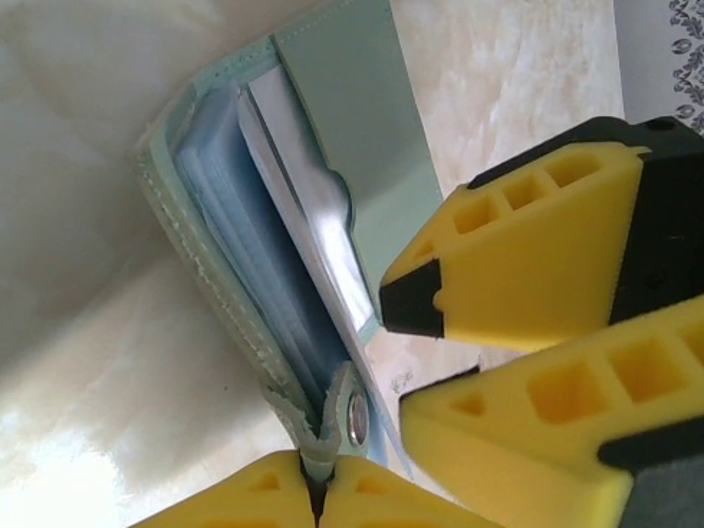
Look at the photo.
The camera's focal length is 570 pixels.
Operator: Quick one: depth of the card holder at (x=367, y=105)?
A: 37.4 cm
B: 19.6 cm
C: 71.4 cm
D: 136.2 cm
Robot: B
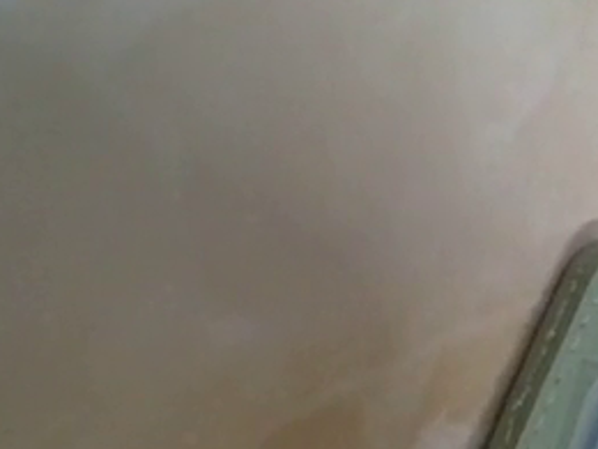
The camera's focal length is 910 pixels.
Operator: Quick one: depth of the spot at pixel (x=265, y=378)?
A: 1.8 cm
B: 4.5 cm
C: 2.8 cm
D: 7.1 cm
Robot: D
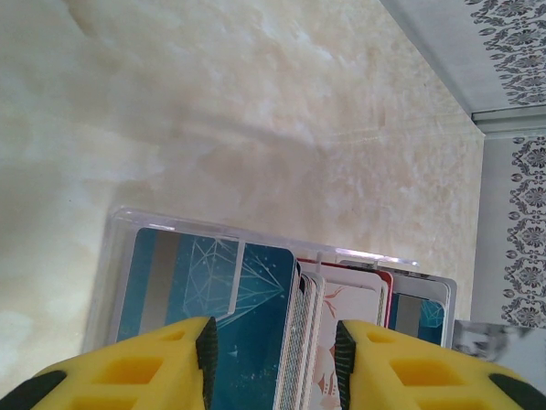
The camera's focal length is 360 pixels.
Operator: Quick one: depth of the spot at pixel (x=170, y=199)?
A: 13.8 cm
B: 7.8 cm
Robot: A
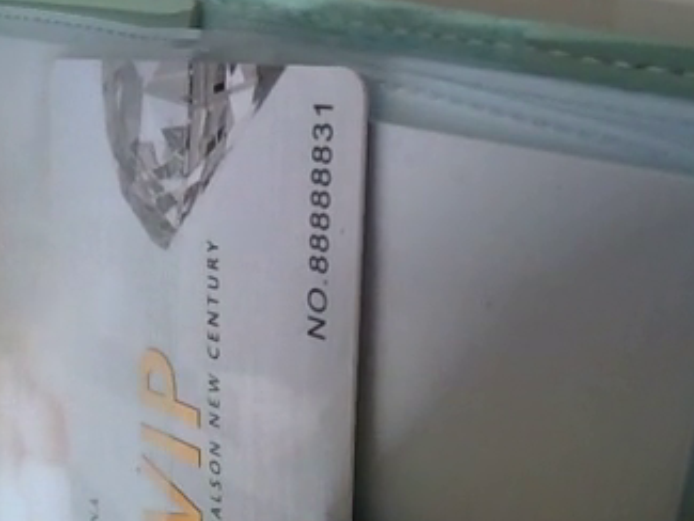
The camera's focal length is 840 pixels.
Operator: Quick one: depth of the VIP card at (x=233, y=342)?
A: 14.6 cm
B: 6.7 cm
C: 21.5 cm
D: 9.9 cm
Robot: D
